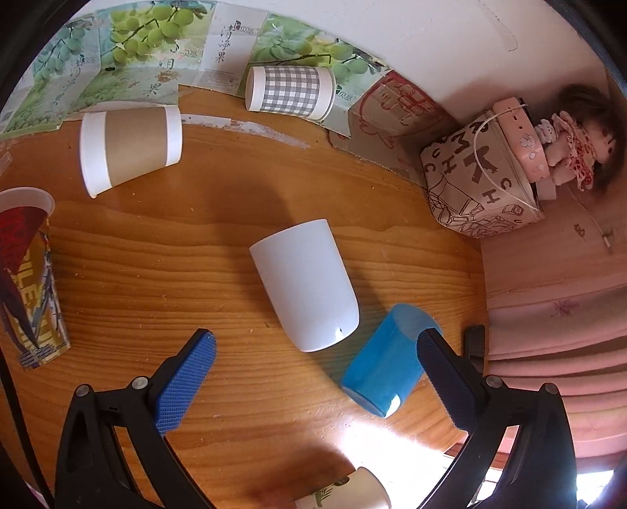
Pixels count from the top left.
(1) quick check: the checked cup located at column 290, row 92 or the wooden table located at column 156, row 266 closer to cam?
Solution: the wooden table
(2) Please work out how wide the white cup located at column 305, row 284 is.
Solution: roughly 2.4 inches
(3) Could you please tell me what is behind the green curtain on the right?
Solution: The curtain there is pink, not green.
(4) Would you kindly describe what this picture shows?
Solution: A two-fingered gripper is above a wooden surface with several cups lying on it, with a doll and a pink curtain off to the right.
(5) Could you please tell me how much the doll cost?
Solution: The photo can't show its price.
